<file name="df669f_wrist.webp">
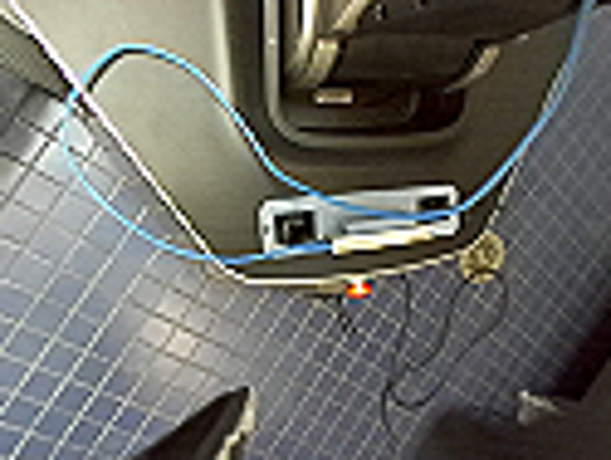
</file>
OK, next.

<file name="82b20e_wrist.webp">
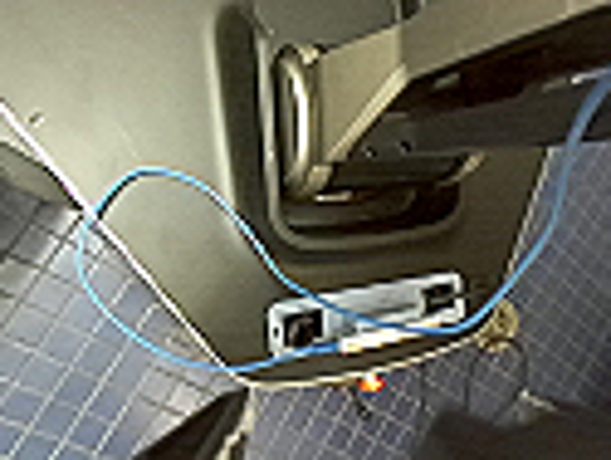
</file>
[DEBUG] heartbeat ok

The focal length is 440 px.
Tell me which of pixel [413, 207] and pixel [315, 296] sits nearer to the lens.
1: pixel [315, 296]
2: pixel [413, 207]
1
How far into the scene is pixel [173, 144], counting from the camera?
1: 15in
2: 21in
1
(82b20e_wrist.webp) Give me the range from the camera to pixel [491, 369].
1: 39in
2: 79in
1
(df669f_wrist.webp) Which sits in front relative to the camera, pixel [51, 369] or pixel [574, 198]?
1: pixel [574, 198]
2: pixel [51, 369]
2
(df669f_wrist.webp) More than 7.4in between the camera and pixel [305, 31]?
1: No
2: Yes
2
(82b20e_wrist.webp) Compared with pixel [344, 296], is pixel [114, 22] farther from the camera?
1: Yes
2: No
2
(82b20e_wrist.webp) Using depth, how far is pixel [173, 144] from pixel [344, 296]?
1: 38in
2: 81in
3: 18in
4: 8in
4
